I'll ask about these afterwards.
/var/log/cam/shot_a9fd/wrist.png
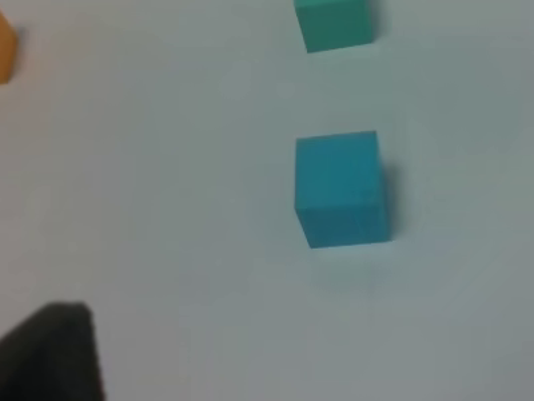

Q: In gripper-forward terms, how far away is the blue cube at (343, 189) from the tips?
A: 0.23 m
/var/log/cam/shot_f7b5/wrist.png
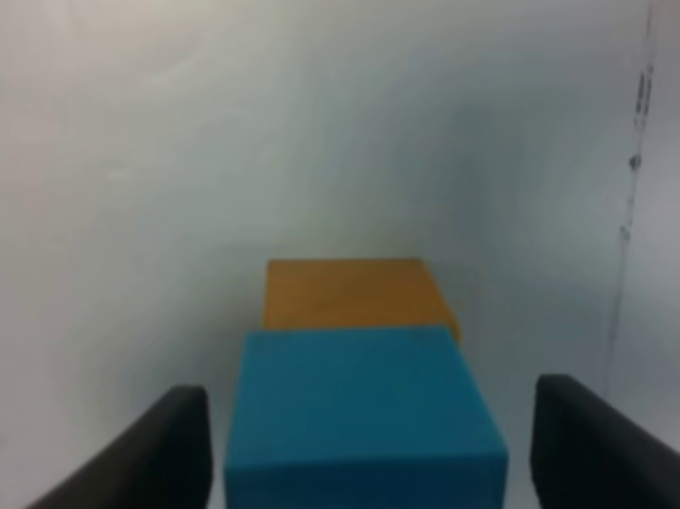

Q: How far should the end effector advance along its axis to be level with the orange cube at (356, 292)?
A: 0.04 m
